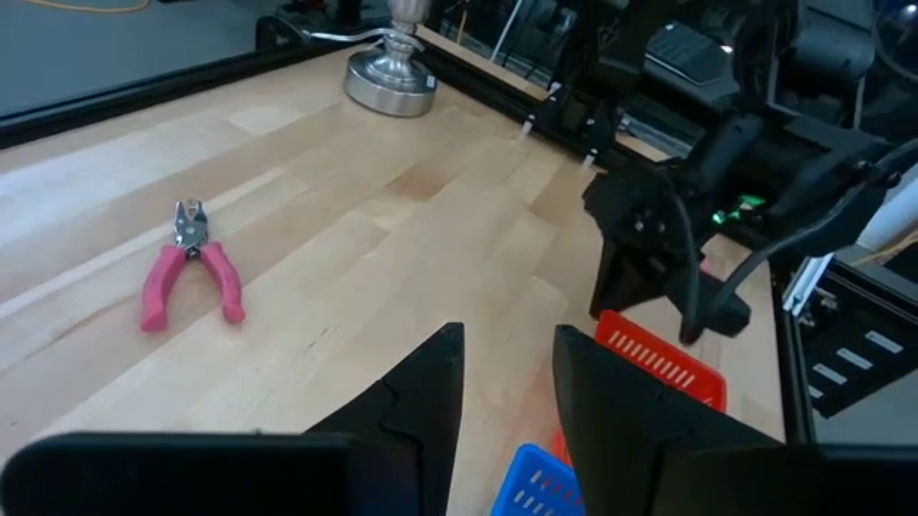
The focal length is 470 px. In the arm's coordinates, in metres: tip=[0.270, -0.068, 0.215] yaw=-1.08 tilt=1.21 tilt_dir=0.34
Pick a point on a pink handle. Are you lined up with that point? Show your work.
Pink handle: pixel (221, 270)
Spot straight below the gripper: below the picture
Offset right in the picture ≈ -0.130 m
Offset up in the picture ≈ 0.192 m
Picture right, in the arm's axes = (cos(yaw), sin(yaw)) = (cos(-1.08), sin(-1.08)) = (0.471, -0.882)
Picture up, in the arm's axes = (-sin(yaw), cos(yaw)) = (0.882, 0.471)
Move = offset right × picture right + offset up × picture up = -0.130 × (0.471, -0.882) + 0.192 × (0.882, 0.471) = (0.108, 0.205) m
Goal = tip + move = (0.270, -0.068) + (0.108, 0.205) = (0.378, 0.137) m
Length of the move = √(0.108² + 0.205²) = 0.232 m
Lined up (within 0.02 m)? 0.232 ≥ 0.02, so no
